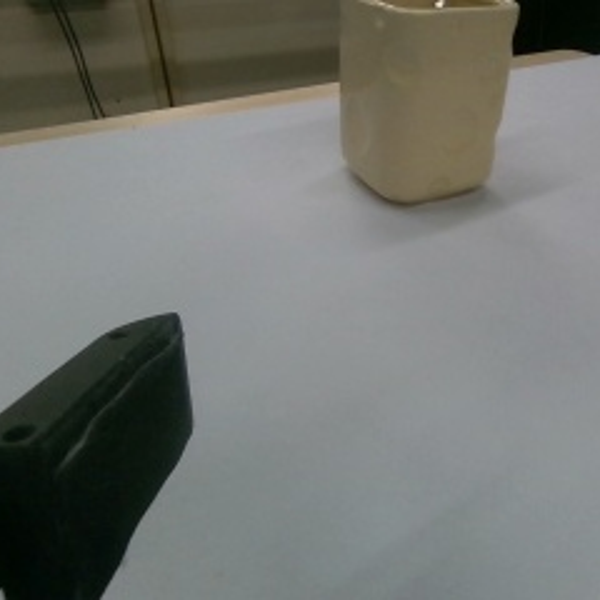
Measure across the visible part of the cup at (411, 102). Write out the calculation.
Physical size ≈ 9.5 cm
Edges: (341, 102), (503, 102)
Size in the image = 503 - 341 = 162 px
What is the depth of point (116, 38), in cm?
128.0
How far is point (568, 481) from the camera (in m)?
0.184
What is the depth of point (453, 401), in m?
0.210
